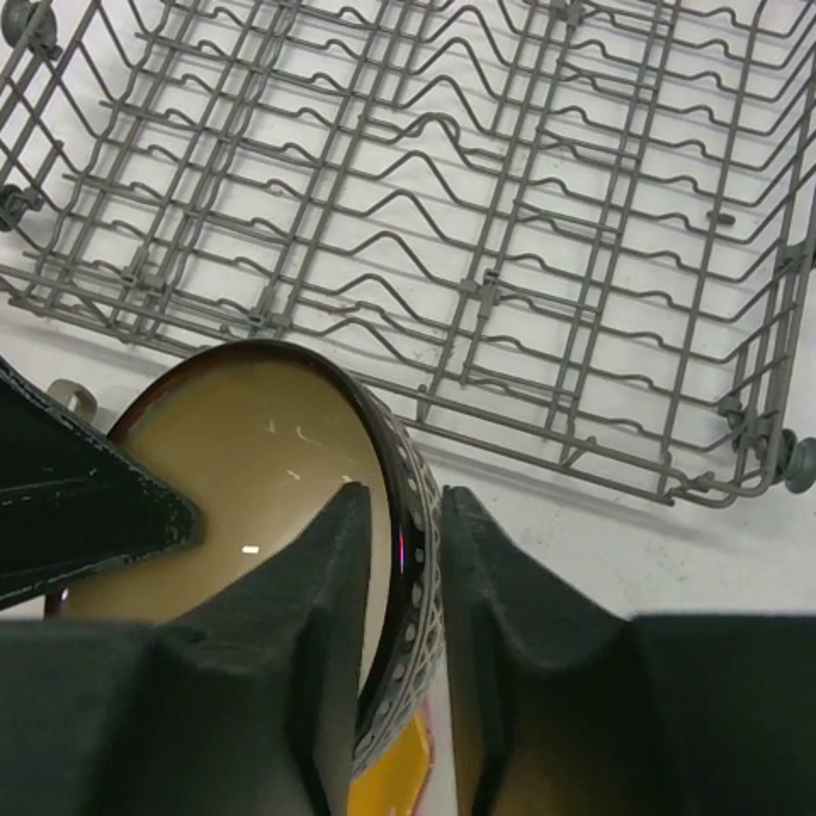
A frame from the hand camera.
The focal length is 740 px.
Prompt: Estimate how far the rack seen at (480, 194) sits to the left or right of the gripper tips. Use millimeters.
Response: Should be 45mm to the right.

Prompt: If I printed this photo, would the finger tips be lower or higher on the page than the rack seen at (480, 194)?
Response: In the photo, the finger tips appear lower than the rack seen at (480, 194).

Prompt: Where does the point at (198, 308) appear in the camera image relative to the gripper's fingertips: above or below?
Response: In the camera image, the point at (198, 308) is above the gripper's fingertips.

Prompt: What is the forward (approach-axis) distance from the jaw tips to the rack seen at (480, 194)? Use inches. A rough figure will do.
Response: 13in in the pointing direction.

